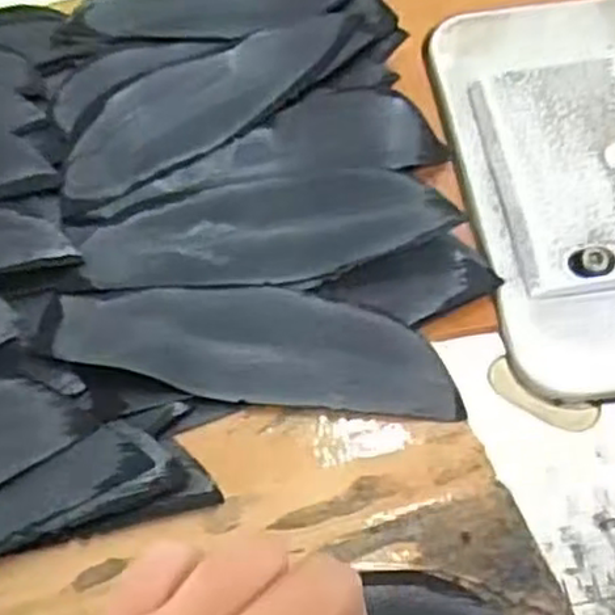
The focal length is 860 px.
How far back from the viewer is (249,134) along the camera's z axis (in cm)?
36.6

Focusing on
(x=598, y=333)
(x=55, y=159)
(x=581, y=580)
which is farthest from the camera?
(x=55, y=159)

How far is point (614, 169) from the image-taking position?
0.343m

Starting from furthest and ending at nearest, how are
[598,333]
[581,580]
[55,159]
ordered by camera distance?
[55,159]
[598,333]
[581,580]

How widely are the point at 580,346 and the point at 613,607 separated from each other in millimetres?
93

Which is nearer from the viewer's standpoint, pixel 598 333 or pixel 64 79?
pixel 598 333

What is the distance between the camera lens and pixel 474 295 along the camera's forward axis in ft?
1.082

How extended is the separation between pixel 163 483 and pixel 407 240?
0.128 meters

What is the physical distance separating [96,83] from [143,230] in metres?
0.082

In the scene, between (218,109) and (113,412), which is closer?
(113,412)

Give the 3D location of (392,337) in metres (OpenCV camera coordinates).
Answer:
(0.031, 0.011, 0.315)

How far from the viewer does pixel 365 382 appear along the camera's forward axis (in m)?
0.304

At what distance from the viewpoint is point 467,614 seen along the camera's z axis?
259mm

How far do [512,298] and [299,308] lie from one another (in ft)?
0.263

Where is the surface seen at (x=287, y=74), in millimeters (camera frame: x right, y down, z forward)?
(-9, -99, 378)

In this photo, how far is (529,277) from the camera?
0.328m

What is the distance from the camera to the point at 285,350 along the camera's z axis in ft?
1.015

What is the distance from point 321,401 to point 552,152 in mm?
137

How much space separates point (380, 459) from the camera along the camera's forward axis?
0.956ft

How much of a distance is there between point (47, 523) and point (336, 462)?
0.098 metres

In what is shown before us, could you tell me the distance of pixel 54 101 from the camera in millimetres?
372

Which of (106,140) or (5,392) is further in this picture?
(106,140)

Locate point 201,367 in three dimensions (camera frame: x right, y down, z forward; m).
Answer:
(-0.038, 0.021, 0.303)
